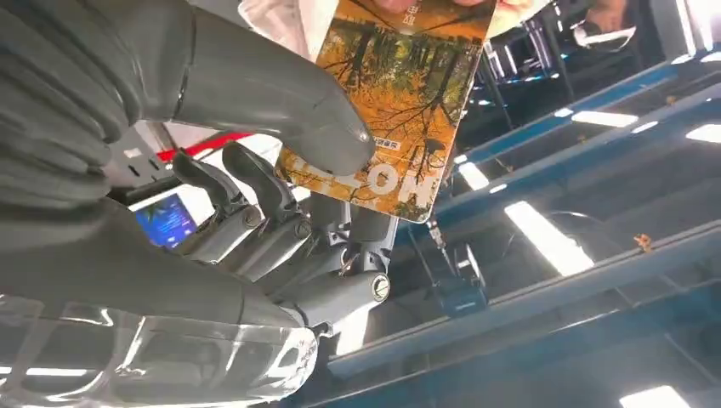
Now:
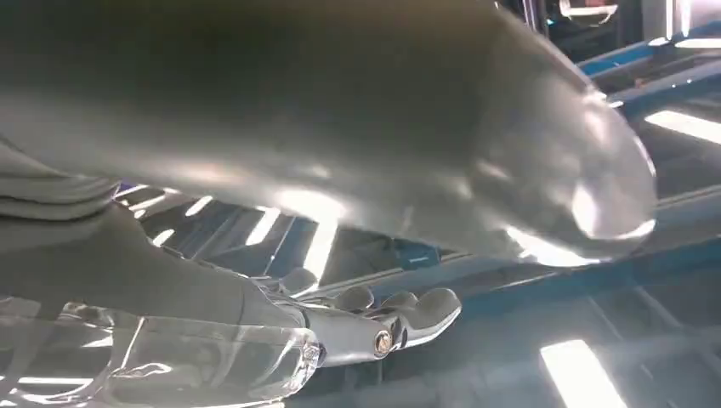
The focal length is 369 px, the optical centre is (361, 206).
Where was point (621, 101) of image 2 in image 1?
[654, 121]
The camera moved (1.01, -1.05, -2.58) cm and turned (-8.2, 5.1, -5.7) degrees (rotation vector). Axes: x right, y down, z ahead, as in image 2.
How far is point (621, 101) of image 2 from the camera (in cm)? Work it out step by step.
Same point in image 1: (654, 121)
Lens distortion: small
With the camera's turn undone = (654, 121) rotated by (8.2, -5.1, 5.7) degrees = (622, 99)
Parallax in y = 99 - 101 = -2 px, too small to triangulate
Depth ≈ 466.0 cm
